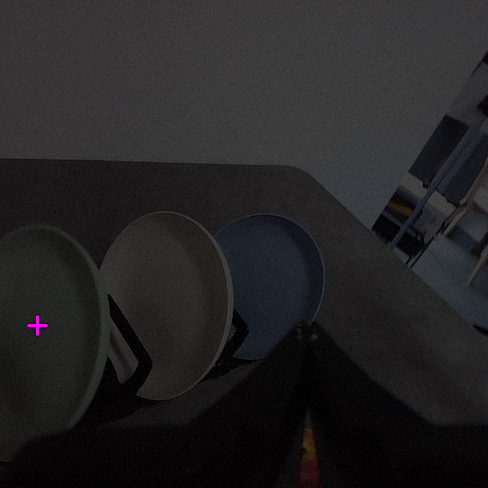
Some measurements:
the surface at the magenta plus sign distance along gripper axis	25.4cm
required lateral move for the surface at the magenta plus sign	left
